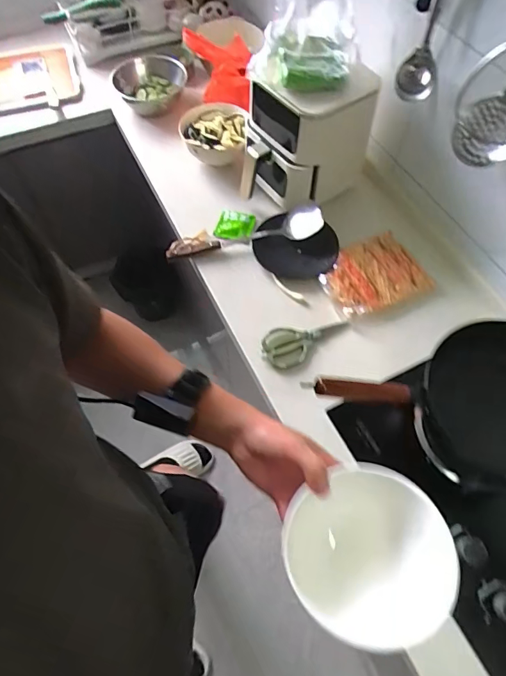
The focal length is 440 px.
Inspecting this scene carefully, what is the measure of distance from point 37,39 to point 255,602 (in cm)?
211.6

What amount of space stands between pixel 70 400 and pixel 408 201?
1007 millimetres

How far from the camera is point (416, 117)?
3.209 ft

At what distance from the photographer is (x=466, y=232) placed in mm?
981

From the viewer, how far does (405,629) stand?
1.230ft

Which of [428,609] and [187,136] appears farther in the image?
[187,136]

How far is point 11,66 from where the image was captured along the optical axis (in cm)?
161.2

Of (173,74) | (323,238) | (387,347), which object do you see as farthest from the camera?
(173,74)

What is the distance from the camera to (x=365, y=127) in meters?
1.057

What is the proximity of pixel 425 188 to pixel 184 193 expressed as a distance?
2.328 feet

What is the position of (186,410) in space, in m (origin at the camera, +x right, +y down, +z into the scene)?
(-0.074, 0.080, 0.484)

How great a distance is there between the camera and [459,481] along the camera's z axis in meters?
0.811

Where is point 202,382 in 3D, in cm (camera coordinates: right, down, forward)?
(-6.2, 5.4, 53.6)

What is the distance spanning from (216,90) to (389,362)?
0.984 metres

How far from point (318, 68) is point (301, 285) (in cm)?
47.9

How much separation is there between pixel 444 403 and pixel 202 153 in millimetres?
916

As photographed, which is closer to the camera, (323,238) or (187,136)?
(323,238)

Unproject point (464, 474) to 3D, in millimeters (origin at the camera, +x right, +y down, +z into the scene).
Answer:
(387, 250, 804)

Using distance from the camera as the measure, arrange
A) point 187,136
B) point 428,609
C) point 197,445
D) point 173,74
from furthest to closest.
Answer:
point 197,445 > point 173,74 > point 187,136 > point 428,609

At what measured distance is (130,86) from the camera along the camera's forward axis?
1.437 meters

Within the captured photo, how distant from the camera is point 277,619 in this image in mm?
1421

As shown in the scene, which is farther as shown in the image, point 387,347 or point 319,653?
point 319,653

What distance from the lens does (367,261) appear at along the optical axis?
42.78 inches
